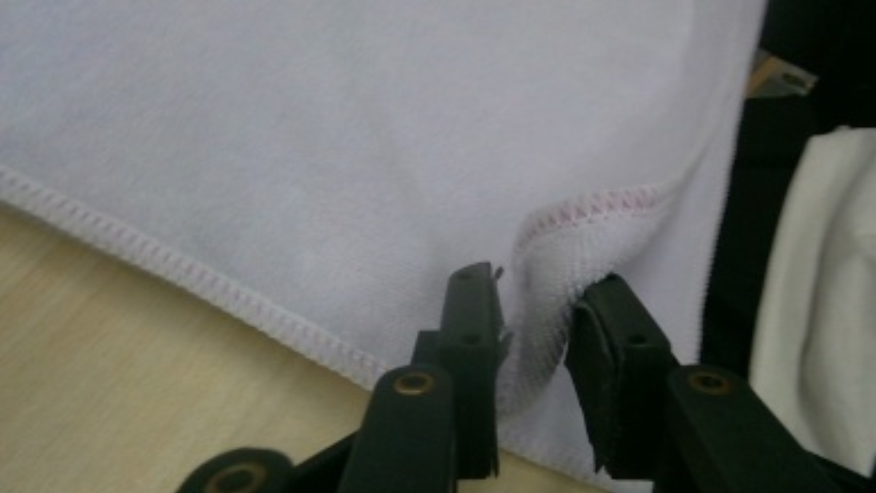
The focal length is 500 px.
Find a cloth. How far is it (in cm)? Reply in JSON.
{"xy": [306, 154], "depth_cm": 15.8}
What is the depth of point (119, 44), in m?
0.154
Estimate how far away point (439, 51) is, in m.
0.187
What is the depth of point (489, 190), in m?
0.171
